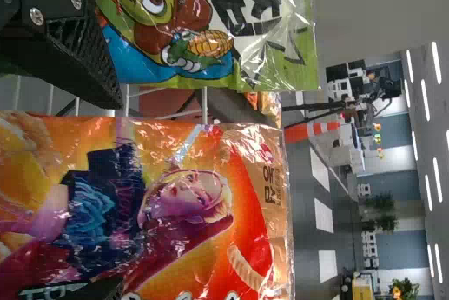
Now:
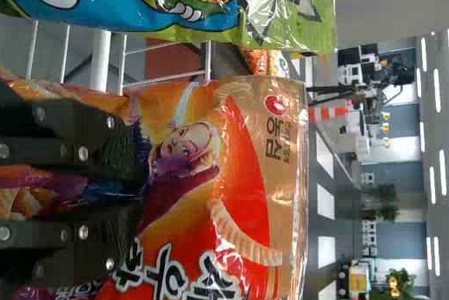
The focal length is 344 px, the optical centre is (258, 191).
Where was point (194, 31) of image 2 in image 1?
[195, 80]
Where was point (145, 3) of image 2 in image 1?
[151, 60]
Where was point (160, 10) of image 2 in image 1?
[164, 64]
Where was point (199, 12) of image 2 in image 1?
[198, 65]
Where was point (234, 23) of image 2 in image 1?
[229, 71]
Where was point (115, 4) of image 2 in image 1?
[126, 63]
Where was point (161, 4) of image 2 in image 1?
[166, 60]
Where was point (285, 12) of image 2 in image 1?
[273, 59]
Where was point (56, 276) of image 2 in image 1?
moved
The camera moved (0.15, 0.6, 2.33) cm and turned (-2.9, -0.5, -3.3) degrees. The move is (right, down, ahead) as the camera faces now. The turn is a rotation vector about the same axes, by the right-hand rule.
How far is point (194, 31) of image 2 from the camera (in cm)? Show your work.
Match in image 1: (195, 80)
Lens distortion: small
Corrected for the turn = (195, 80) rotated by (2.9, 0.5, 3.3) degrees = (204, 57)
Disparity in y = 57 − 31 = 26 px
Pixels from centre = 57 − 191 = -134 px
Depth = (focal length × move down − pixels from centre × move ahead) ÷ disparity = (344 × 0.6 − (-134) × 2.33) ÷ 26 = (206.4 − (-312.22)) ÷ 26 = 518.62 ÷ 26 = 19.9 cm
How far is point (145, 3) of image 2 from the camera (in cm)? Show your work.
Match in image 1: (151, 60)
Lens distortion: small
Corrected for the turn = (151, 60) rotated by (2.9, 0.5, 3.3) degrees = (160, 34)
Disparity in y = 34 − 3 = 31 px
Pixels from centre = 34 − 191 = -157 px
Depth = (focal length × move down − pixels from centre × move ahead) ÷ disparity = (344 × 0.6 − (-157) × 2.33) ÷ 31 = (206.4 − (-365.81)) ÷ 31 = 572.21 ÷ 31 = 18.5 cm
